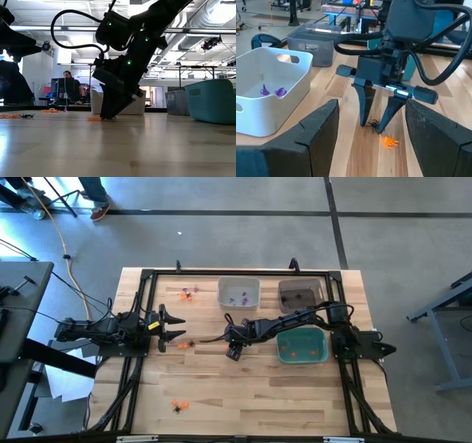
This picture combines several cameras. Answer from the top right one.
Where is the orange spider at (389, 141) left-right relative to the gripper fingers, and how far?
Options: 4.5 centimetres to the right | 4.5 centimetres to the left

4.5 centimetres to the right

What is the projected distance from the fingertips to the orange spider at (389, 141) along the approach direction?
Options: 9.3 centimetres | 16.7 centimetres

16.7 centimetres

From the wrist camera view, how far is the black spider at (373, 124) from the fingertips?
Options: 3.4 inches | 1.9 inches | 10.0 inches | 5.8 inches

10.0 inches

